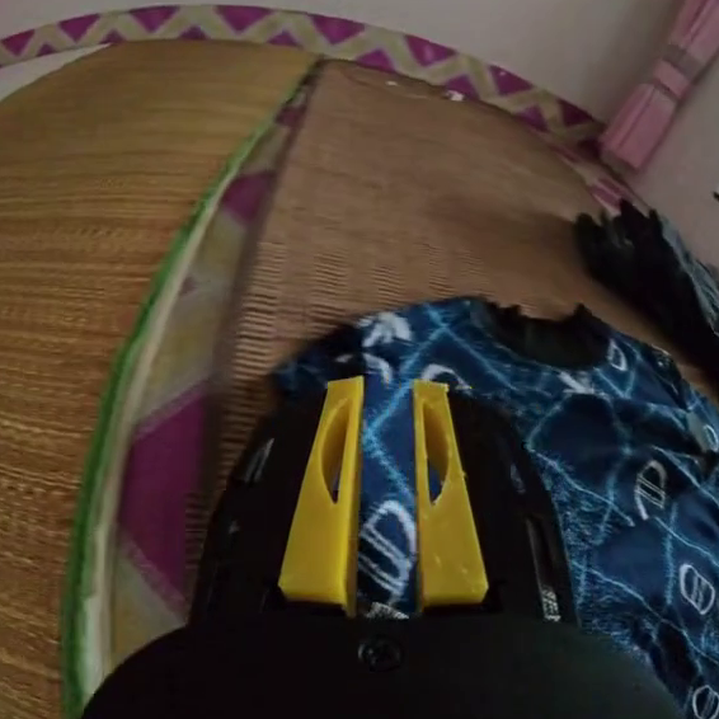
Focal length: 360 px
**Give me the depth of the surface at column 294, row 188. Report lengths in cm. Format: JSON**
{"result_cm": 48.9}

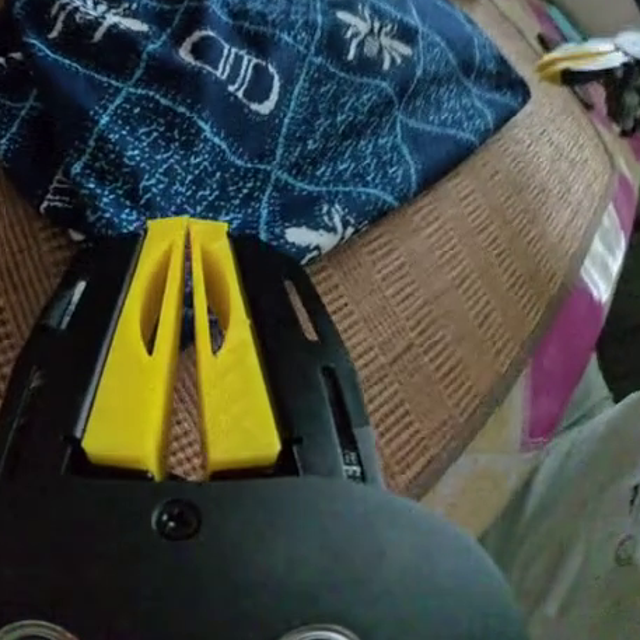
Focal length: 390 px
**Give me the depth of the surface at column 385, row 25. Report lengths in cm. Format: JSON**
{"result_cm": 34.8}

